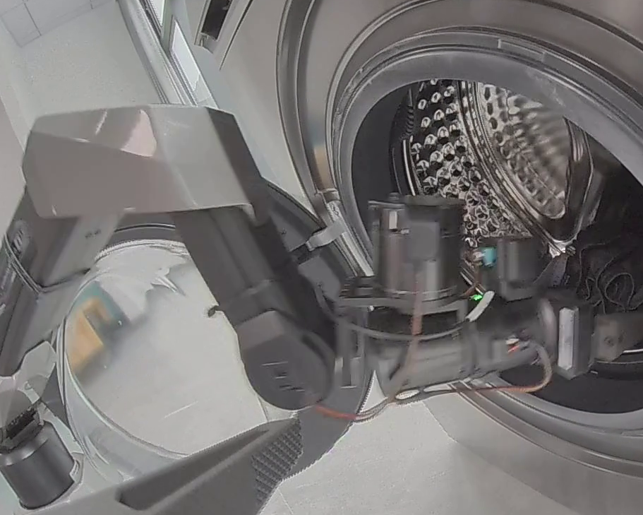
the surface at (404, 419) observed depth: 76.9 cm.
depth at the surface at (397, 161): 34.1 cm.
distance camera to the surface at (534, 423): 30.3 cm.
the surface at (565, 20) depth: 9.3 cm.
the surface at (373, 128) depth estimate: 26.4 cm.
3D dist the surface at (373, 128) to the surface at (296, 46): 8.2 cm.
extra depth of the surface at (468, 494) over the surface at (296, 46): 28.7 cm.
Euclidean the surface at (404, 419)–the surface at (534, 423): 50.4 cm.
